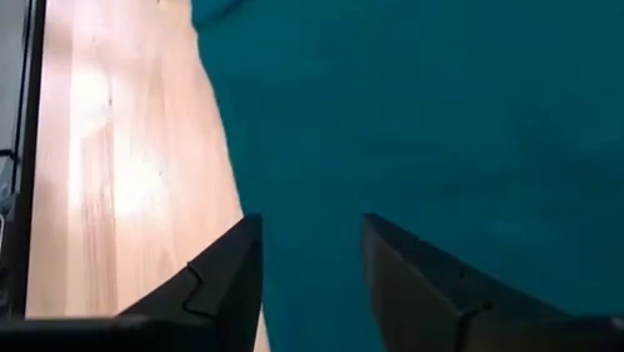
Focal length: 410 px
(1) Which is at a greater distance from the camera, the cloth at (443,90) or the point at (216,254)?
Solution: The cloth at (443,90).
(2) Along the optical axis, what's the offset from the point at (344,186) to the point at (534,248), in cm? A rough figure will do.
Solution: Approximately -4 cm.
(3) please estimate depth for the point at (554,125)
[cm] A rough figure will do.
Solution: Approximately 14 cm.
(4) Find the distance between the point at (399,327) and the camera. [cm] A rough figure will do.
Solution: Approximately 8 cm.
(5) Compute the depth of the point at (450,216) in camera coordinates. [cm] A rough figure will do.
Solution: Approximately 15 cm.
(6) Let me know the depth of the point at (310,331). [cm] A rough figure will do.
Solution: Approximately 16 cm.
